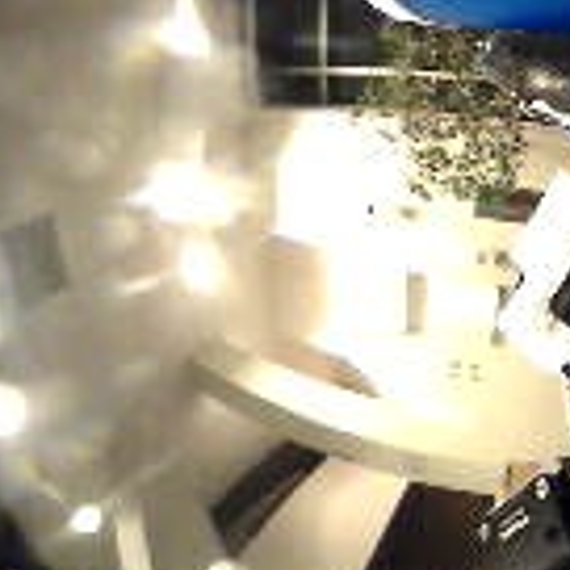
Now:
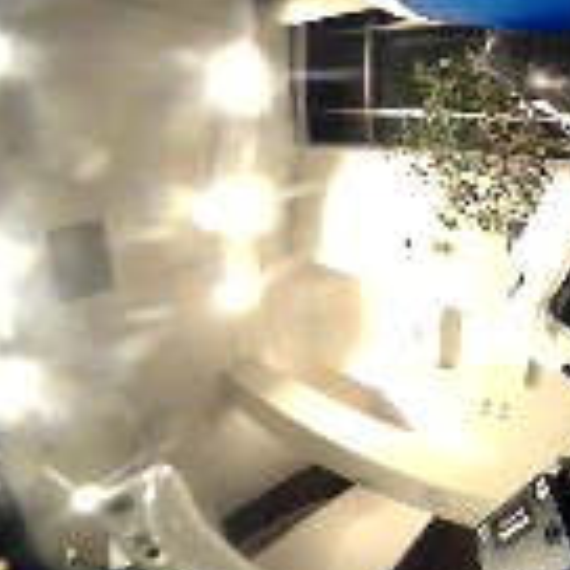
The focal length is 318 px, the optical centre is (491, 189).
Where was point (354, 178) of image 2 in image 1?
[312, 142]
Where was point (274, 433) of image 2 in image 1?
[246, 415]
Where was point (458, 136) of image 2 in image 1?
[426, 98]
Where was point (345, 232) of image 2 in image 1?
[304, 200]
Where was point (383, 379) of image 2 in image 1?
[348, 347]
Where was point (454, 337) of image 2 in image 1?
[421, 302]
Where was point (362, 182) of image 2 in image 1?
[322, 147]
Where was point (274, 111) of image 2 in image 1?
[225, 73]
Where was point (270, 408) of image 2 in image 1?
[240, 390]
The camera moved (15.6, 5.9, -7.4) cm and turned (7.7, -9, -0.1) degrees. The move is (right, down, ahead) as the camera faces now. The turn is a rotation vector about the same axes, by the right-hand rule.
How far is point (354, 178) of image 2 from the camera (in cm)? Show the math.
In image 1: (312, 142)
Lens distortion: too large to triangulate
Estimated depth ≈ 346.4 cm
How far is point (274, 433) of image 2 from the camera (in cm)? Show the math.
In image 1: (246, 415)
Lens distortion: too large to triangulate
Estimated depth ≈ 253.2 cm
